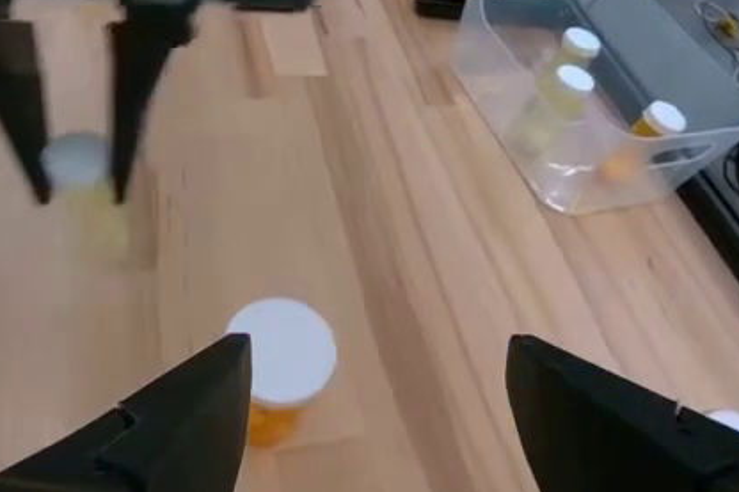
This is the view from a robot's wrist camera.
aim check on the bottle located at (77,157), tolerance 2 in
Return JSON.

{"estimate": false}

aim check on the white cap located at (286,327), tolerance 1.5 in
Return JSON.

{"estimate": false}

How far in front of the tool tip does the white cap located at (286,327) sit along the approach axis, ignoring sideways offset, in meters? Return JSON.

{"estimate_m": 0.115}

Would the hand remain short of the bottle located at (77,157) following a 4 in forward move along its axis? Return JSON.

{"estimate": true}

